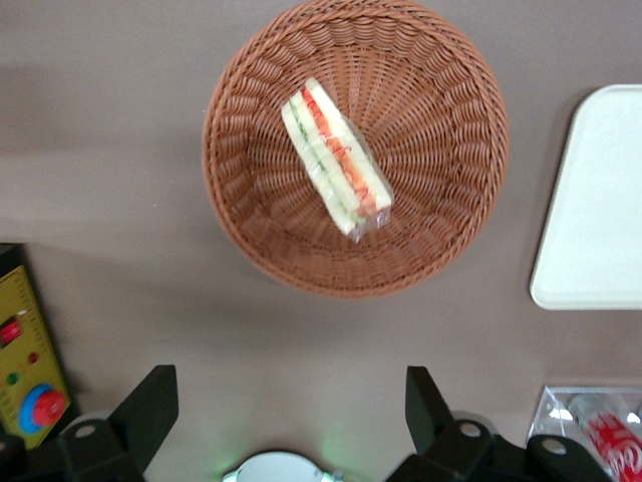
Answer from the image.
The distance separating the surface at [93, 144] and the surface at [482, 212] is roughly 42.0 cm.
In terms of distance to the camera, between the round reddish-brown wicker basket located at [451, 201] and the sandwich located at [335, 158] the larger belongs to the round reddish-brown wicker basket.
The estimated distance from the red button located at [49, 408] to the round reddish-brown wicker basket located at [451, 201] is 55.9 cm.
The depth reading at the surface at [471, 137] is 38.5 cm.
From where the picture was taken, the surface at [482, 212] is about 39.5 cm away.
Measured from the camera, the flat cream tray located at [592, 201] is 44.6 cm away.
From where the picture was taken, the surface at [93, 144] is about 42.2 cm away.
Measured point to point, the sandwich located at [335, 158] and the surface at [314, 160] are 2.1 cm apart.
